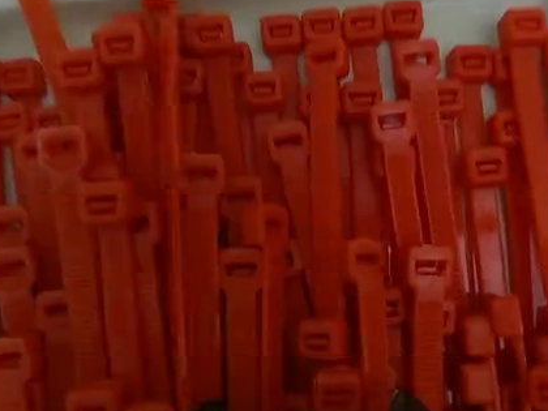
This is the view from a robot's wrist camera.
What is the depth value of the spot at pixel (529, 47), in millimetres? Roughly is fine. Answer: 110 millimetres
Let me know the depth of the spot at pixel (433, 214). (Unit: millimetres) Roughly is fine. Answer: 106 millimetres
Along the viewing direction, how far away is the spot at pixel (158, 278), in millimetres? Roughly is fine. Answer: 101 millimetres
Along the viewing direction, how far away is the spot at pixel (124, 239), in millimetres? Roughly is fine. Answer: 99 millimetres
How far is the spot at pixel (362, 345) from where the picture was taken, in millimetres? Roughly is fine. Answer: 99 millimetres
